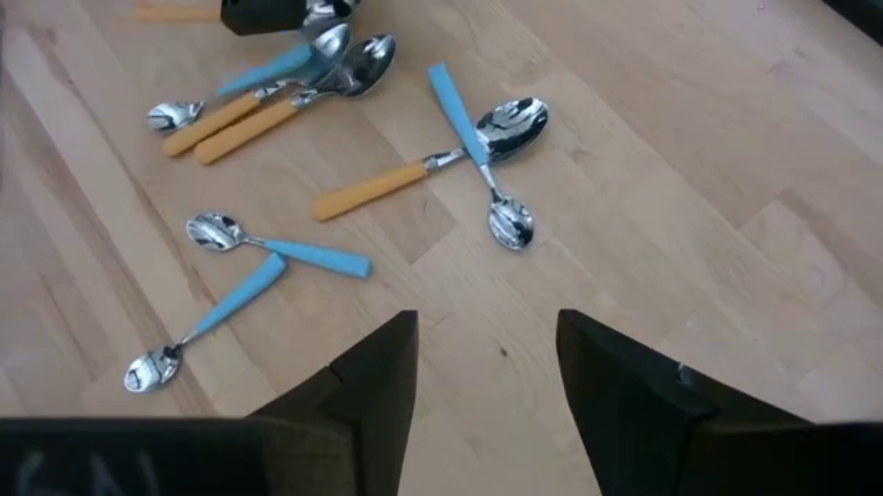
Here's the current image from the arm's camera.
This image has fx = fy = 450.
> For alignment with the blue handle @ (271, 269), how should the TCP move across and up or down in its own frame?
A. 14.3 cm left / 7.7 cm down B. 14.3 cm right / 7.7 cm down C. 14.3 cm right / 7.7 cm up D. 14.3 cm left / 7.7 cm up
A.
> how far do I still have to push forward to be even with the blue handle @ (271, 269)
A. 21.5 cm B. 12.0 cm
A.
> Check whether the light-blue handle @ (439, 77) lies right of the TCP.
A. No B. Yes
A.
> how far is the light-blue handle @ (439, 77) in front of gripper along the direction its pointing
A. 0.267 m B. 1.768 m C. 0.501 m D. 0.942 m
A.
